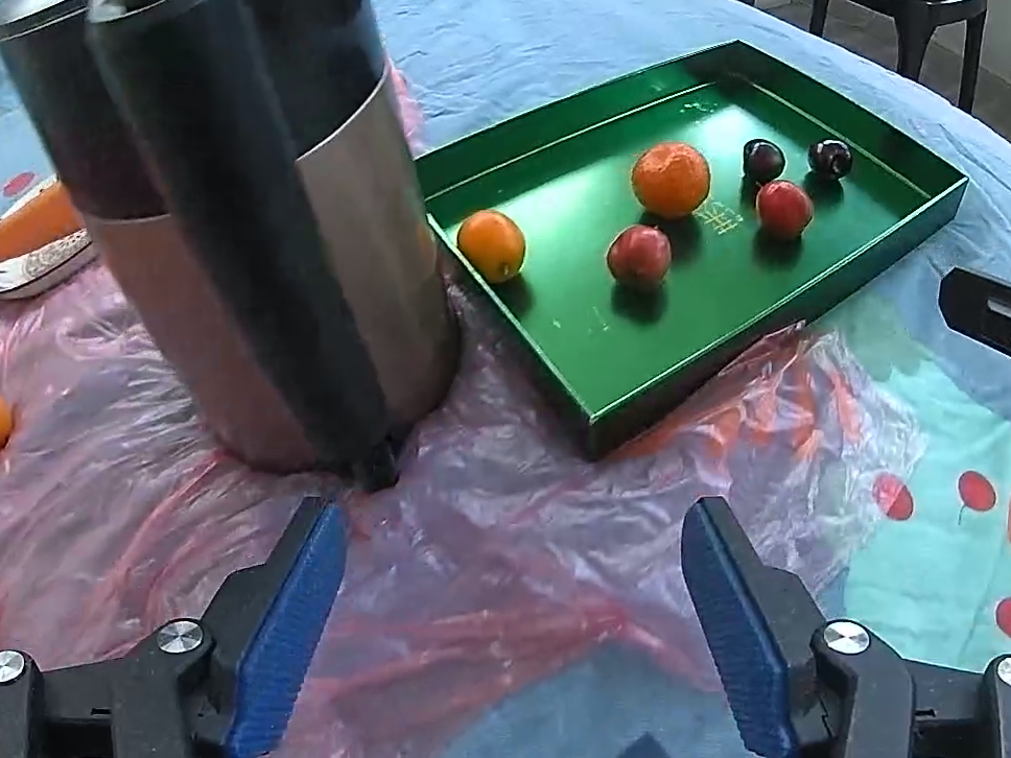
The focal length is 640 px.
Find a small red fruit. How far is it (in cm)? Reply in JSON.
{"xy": [640, 258], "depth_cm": 31.7}
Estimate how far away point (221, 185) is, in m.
0.116
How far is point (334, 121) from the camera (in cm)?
19.1
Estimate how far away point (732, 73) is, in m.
0.465
